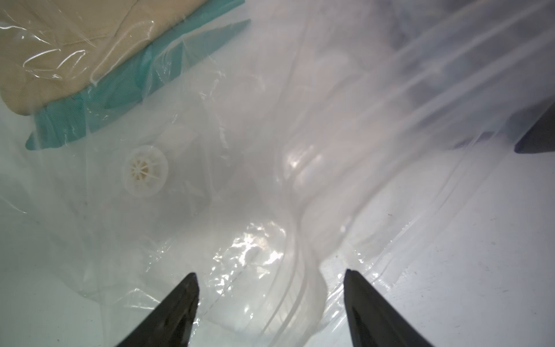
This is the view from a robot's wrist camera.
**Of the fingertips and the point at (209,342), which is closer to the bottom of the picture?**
the point at (209,342)

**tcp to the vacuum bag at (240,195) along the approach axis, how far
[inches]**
4.5

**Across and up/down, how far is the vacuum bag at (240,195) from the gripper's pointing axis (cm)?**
left 3.7 and down 2.8

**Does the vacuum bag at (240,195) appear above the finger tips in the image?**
yes

